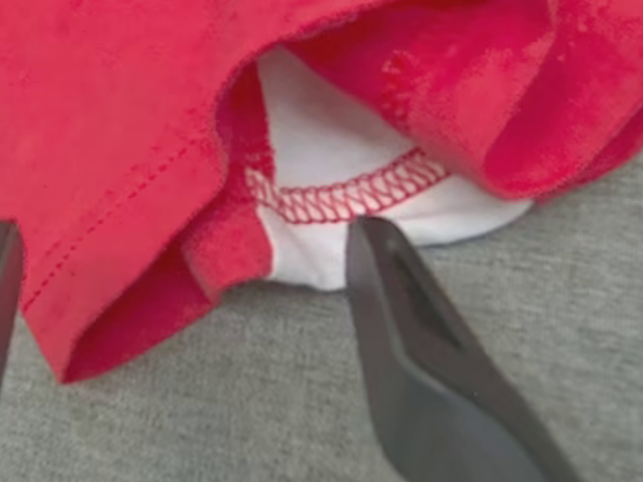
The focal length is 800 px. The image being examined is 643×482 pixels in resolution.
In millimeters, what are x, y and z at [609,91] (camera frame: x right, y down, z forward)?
(39, -21, 116)

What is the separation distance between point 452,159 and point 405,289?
25mm

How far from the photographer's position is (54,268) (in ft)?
0.390

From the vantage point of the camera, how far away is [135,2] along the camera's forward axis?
0.408 feet

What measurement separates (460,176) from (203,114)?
0.037 metres

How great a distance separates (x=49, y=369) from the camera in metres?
0.127

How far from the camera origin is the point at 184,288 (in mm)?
123

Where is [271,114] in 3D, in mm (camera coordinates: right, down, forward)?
(-8, -20, 123)

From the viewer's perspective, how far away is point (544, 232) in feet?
0.385

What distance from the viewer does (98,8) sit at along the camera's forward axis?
0.414 feet

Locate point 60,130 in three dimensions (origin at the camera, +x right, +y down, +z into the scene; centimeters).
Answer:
(-4.2, -1.8, 12.4)

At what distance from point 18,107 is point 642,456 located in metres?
0.104

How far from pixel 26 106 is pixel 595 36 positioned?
0.288 feet

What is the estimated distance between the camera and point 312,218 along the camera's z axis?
12.2cm

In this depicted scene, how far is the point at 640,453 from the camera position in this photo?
0.108 meters

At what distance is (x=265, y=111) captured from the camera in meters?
0.123

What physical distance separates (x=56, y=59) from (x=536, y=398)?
0.292 feet
